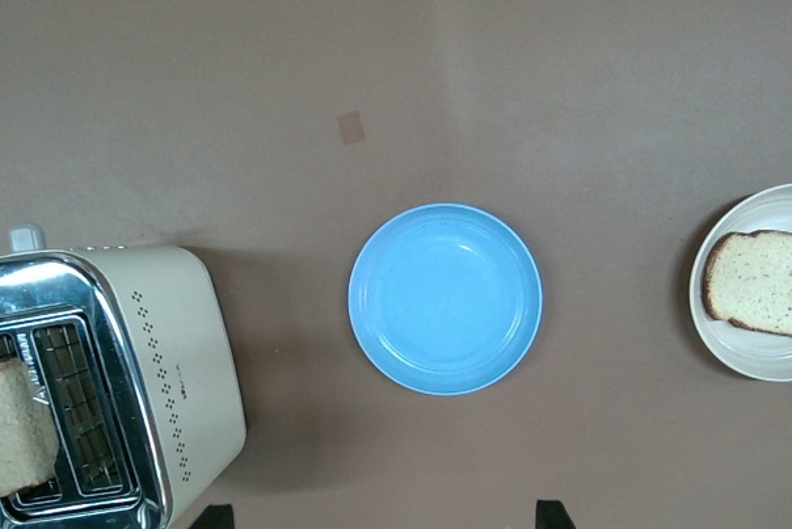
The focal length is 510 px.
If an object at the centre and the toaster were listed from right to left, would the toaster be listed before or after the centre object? After
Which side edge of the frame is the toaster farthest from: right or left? Right
